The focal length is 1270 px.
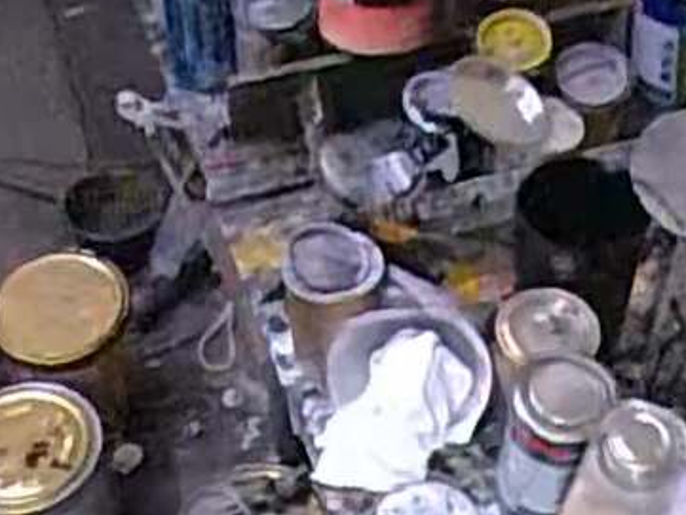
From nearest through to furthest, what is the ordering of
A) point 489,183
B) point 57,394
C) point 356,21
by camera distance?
point 489,183 < point 356,21 < point 57,394

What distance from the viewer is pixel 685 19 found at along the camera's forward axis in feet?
3.720

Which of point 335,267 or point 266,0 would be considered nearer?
point 335,267

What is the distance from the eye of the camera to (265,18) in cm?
117.4

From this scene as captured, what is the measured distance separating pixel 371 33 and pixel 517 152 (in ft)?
0.647

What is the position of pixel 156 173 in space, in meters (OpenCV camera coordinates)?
(-0.267, -0.120, 1.869)

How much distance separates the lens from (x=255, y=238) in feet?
3.608

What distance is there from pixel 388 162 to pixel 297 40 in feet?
0.490

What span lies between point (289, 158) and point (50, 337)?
474 millimetres

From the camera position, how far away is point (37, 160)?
198.3 centimetres

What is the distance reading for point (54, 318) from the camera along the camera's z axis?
4.957ft

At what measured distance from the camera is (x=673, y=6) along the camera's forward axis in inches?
44.57

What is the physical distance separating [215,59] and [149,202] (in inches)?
28.47

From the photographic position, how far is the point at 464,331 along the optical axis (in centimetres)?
96.1

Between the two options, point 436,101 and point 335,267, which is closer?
point 335,267

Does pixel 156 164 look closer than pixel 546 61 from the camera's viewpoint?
No

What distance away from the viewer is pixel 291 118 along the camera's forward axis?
3.927ft

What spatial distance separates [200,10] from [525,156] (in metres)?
0.354

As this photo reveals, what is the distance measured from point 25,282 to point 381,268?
2.152 ft

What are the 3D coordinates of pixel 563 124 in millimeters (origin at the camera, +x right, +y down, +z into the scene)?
(188, -114, 1081)

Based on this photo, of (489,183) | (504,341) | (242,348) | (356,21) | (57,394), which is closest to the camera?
(504,341)

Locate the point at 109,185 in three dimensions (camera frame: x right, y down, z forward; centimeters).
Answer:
(-34.6, -10.6, 193.1)

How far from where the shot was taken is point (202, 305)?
1.755 m
